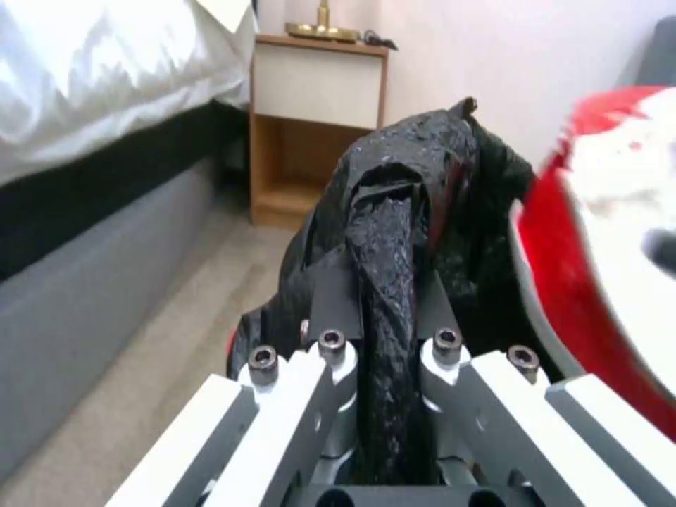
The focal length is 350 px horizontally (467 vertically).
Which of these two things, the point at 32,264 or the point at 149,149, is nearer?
the point at 32,264

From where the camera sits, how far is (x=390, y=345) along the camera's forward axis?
3.68 inches

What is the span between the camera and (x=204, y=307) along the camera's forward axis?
792 mm

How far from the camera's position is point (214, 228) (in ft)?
3.608

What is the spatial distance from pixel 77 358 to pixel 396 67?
3.685 ft

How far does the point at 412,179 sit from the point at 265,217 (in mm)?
1065

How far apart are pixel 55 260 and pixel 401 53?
110.0 cm

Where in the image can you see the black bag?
[394, 233]

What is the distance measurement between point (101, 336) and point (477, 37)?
124.9cm

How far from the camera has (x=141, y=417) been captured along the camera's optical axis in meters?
0.560

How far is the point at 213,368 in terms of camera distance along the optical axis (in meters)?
0.657

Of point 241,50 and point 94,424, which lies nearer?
point 94,424

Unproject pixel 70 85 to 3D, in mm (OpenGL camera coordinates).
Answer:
(-360, 171, -458)

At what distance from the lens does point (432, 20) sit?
1.177m

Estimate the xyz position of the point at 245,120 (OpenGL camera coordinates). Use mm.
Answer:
(-329, 358, -1207)

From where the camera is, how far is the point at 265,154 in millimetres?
1153

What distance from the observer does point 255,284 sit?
88.2 centimetres

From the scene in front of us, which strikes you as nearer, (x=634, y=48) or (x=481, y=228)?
(x=481, y=228)
